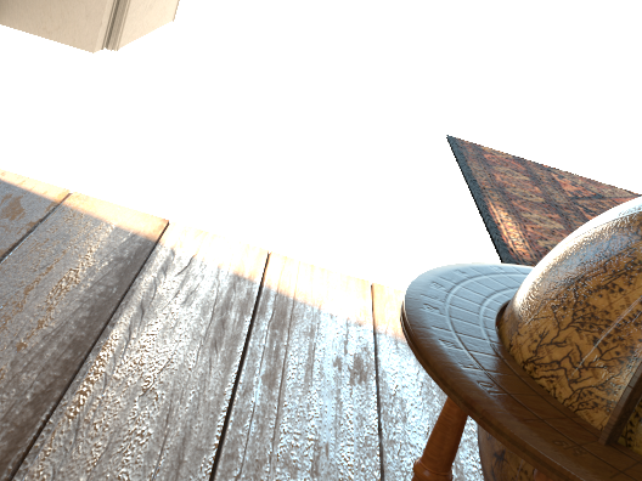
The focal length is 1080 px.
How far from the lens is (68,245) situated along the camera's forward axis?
4514 mm

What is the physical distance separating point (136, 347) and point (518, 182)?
5743mm

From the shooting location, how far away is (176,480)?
10.0 ft

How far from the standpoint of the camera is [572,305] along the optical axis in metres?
1.80

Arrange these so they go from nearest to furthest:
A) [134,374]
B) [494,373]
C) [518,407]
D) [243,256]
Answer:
1. [518,407]
2. [494,373]
3. [134,374]
4. [243,256]

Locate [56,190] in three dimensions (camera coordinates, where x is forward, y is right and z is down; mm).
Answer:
(5163, -1274, -243)

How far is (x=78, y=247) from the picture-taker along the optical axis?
178 inches

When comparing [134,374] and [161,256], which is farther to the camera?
[161,256]

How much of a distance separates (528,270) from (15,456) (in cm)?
147

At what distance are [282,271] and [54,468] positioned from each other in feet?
7.42

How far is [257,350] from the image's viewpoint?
409 cm

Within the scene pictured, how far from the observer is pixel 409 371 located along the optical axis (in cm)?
436

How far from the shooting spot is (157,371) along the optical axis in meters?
3.66

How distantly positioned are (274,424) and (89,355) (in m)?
0.66

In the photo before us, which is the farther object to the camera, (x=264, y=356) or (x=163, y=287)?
(x=163, y=287)

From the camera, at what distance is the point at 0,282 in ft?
13.0

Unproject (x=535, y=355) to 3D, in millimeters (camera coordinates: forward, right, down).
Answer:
(1819, 359, 192)

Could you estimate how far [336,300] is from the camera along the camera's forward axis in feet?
16.1

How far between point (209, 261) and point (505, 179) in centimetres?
458

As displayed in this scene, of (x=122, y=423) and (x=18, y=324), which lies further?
(x=18, y=324)

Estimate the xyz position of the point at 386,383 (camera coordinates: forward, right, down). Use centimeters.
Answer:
(417, 25, 55)

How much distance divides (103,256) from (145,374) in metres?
1.04

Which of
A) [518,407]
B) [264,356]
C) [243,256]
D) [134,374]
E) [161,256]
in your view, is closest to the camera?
[518,407]
